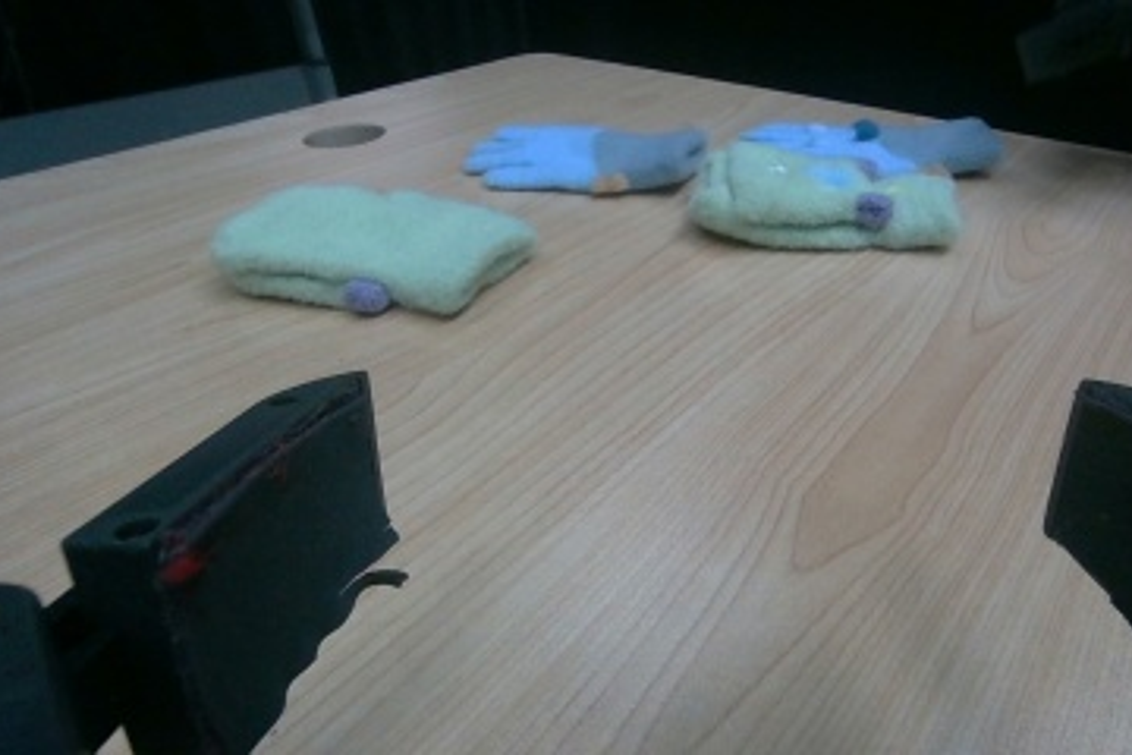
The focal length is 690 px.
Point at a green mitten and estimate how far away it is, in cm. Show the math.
Location: (347, 246)
Opposite edges: (219, 236), (516, 265)
Apparent span = sqrt((516 - 219)^2 + (265 - 236)^2) = 298 px
Actual span ≈ 11.1 cm
Distance = focal length * actual span / apparent span = 690 * 11.1 / 298 = 25.7 cm
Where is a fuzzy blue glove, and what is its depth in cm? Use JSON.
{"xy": [570, 158], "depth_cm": 35.9}
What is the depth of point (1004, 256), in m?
0.287
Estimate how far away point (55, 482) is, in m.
0.183
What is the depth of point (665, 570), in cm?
15.8
